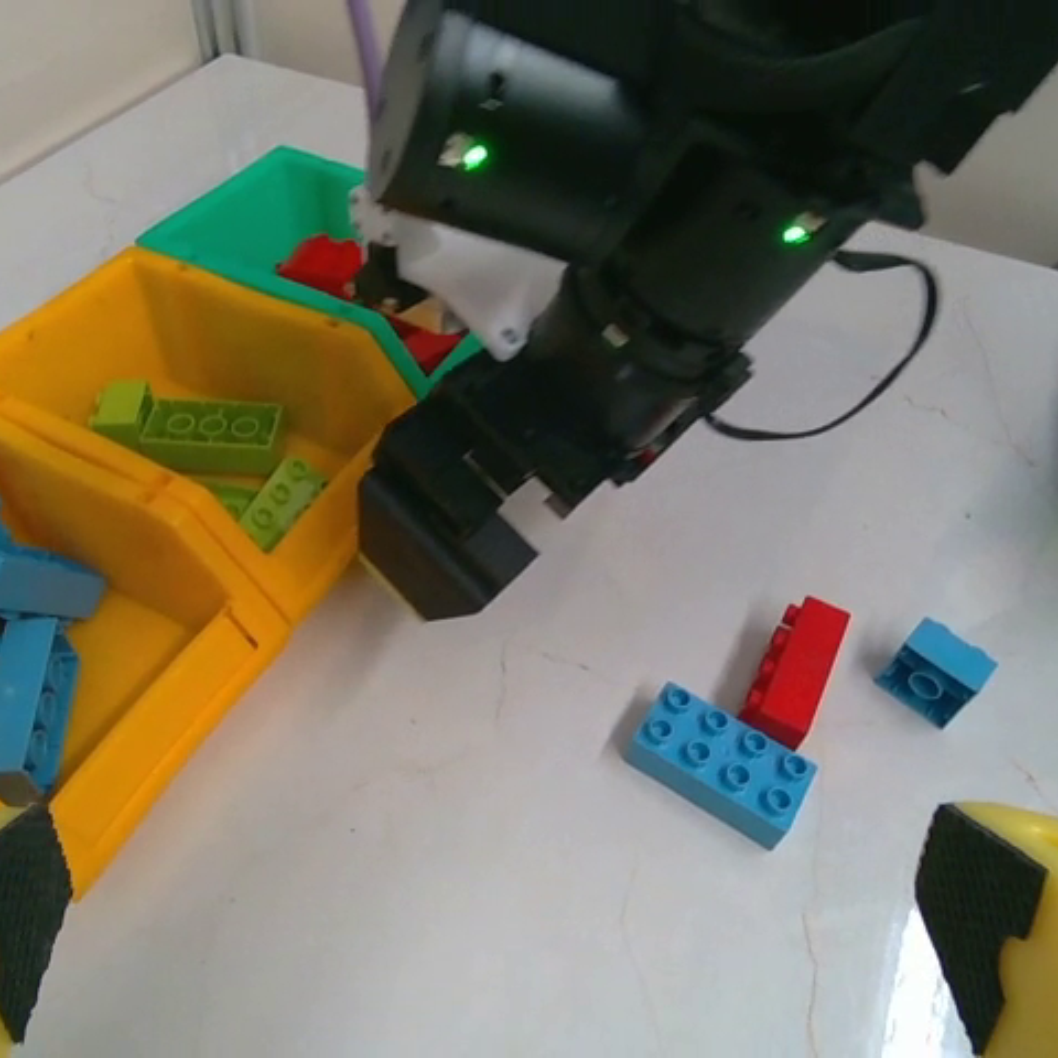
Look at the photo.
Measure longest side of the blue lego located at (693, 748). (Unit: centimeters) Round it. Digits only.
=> 6
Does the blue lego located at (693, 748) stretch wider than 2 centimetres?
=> Yes
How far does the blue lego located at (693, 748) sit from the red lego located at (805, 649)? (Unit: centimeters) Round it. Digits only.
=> 6
